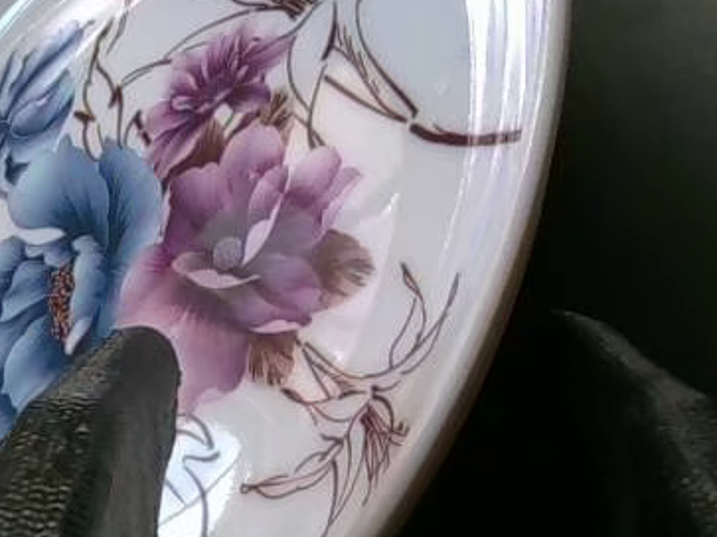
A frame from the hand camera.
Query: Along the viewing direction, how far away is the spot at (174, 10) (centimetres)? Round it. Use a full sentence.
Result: Seen from the camera, the spot at (174, 10) lies at a depth of 17 cm.
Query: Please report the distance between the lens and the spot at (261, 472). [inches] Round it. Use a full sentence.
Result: From the viewpoint of this photo, the spot at (261, 472) is 4 in away.
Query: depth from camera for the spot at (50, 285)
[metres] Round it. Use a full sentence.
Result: The estimated depth of the spot at (50, 285) from the camera is 0.16 m.
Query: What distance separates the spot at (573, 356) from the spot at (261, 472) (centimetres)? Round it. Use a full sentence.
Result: The distance separating the spot at (573, 356) and the spot at (261, 472) is roughly 5 cm.
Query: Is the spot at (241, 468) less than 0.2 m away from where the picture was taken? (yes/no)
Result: yes
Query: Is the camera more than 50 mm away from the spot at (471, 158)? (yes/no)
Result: yes
